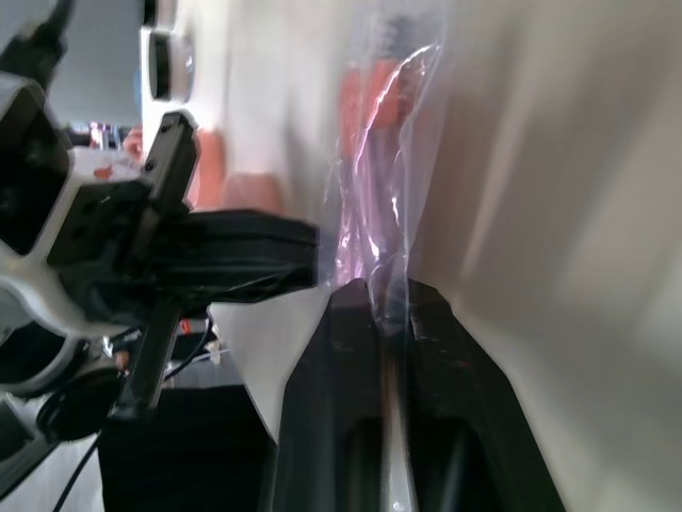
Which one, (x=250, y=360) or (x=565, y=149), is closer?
(x=565, y=149)

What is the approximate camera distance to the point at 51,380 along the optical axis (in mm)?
296

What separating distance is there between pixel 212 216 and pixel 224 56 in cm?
14.4

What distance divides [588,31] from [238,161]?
0.652 feet

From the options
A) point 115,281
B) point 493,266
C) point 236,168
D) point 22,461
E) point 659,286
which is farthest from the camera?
point 22,461

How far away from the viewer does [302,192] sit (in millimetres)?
174

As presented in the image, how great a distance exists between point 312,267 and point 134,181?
7.2cm

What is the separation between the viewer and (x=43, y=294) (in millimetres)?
141

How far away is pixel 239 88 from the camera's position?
0.229 metres

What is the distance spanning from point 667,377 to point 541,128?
1.89 inches

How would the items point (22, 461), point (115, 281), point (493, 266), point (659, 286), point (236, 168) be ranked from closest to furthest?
1. point (659, 286)
2. point (493, 266)
3. point (115, 281)
4. point (236, 168)
5. point (22, 461)

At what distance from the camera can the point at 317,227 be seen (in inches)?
5.44

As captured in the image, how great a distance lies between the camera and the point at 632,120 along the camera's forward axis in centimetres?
6.7

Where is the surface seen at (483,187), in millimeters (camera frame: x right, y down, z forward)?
(31, -14, 90)

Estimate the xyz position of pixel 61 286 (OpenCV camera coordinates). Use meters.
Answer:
(-0.096, 0.012, 0.142)

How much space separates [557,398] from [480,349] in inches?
0.96

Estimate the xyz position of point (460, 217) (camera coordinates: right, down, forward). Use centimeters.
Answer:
(2.7, -0.8, 9.4)

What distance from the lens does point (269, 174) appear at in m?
0.204

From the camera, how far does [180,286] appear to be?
0.145m

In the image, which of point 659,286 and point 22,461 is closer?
point 659,286

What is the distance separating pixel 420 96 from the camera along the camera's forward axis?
3.53 inches

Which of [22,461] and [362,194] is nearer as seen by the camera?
[362,194]

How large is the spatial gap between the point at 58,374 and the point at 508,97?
13.28 inches
